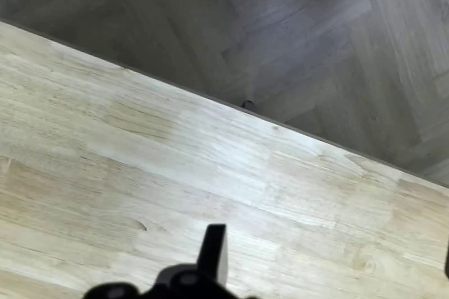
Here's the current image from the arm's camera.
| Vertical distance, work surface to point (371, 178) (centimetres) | 0.0 |
